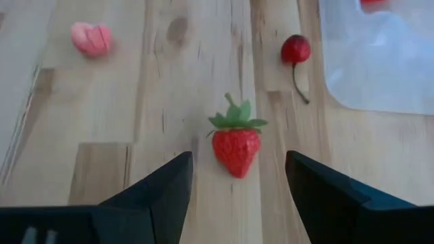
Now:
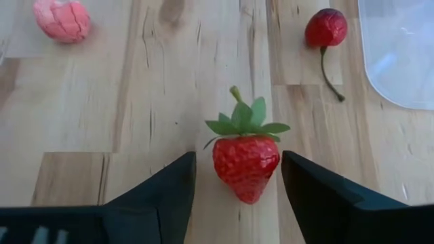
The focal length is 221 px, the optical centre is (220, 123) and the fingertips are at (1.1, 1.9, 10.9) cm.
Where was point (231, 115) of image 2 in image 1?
[226, 114]
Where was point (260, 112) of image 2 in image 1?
[246, 111]
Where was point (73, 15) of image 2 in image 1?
[101, 36]
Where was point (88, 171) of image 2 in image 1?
[115, 158]
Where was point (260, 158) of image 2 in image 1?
[246, 144]
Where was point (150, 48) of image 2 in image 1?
[160, 61]
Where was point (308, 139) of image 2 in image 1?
[282, 131]
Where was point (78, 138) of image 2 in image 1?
[105, 132]
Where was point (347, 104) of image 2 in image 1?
[311, 105]
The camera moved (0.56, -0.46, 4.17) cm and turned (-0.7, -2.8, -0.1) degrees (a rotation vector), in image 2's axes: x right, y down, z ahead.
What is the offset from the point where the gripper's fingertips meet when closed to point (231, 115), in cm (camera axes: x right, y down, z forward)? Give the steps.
Same point in image 1: (226, 114)
Lens distortion: small
Corrected for the turn = (226, 114) rotated by (0.7, 2.8, 0.1) degrees = (237, 111)
Parallax in x = 237 − 231 = 6 px, too small to triangulate
Depth ≈ 9.9 cm
Right of the camera = (x − centre x) × depth / focal length = (231 − 220) × 9.9 / 221 = 0.5 cm
Down from the camera = (y − centre y) × depth / focal length = (115 − 123) × 9.9 / 221 = -0.4 cm
Offset = (right, down, depth) − fingertips = (0.5, -0.4, 9.9) − (1.1, 1.9, 10.9) = (-0.6, -2.3, -1.0) cm
If I closed now, would that point be between the fingertips? no
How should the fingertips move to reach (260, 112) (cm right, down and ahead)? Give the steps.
Same point in image 1: (246, 111)
Lens distortion: small
Corrected for the turn = (246, 111) rotated by (0.7, 2.8, 0.1) degrees = (257, 108)
Parallax in y = 108 − 112 = -4 px, too small to triangulate
Depth ≈ 9.8 cm
Right of the camera = (x − centre x) × depth / focal length = (260 − 220) × 9.8 / 221 = 1.8 cm
Down from the camera = (y − centre y) × depth / focal length = (112 − 123) × 9.8 / 221 = -0.5 cm
Offset = (right, down, depth) − fingertips = (1.8, -0.5, 9.8) − (1.1, 1.9, 10.9) = (0.7, -2.4, -1.1) cm
If I closed now, would that point be between the fingertips? no
